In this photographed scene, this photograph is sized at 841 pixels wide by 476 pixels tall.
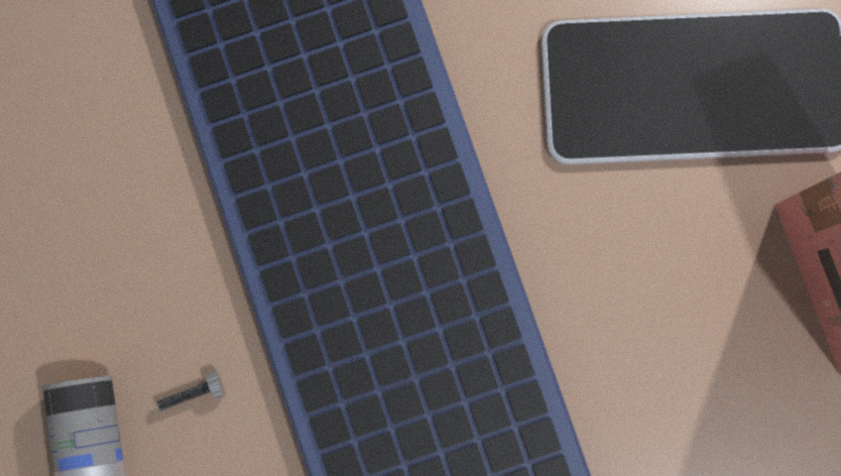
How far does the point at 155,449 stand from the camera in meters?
0.630

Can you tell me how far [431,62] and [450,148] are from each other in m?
0.045

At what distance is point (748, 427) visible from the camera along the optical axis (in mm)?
631

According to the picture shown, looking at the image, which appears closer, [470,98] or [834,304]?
[834,304]

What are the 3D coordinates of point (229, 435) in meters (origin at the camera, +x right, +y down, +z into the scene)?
(-0.095, 0.099, 0.631)

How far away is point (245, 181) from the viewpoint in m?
0.628

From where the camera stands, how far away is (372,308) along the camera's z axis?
624 mm

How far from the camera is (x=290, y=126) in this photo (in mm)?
634

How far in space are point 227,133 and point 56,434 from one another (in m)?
0.167

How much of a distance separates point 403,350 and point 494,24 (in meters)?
0.175

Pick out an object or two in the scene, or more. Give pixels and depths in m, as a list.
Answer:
- phone (692,86): 0.642 m

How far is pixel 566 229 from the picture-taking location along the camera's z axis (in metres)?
0.642

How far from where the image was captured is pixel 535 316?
0.637m

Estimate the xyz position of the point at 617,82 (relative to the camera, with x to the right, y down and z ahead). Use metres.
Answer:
(0.100, -0.079, 0.642)

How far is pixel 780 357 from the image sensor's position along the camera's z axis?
0.635m

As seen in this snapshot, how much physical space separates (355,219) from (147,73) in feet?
0.441
